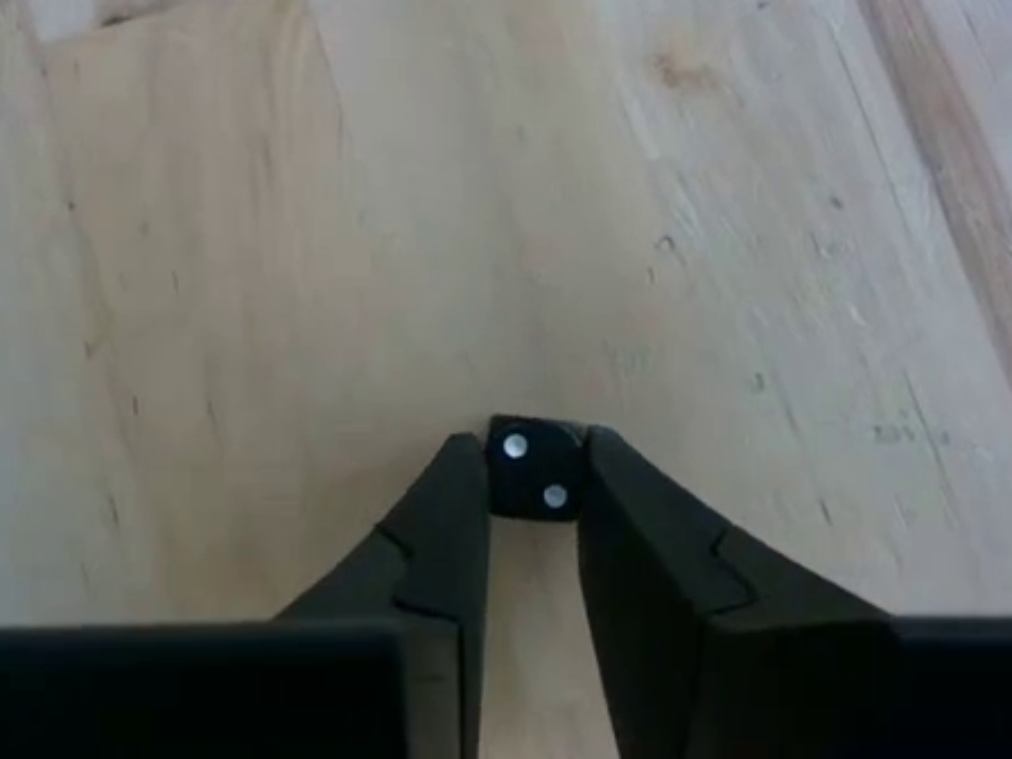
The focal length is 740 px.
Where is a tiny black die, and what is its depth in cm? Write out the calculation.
Position in the image: (534, 473)
Opposite edges: (536, 419), (536, 520)
Span in the image = 520 - 419 = 101 px
True span ≈ 1.4 cm
Distance = focal length * true span / span in the image = 740 * 1.4 / 101 = 10.3 cm
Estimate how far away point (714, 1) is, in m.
0.118
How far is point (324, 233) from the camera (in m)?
0.112
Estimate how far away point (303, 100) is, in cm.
11.4
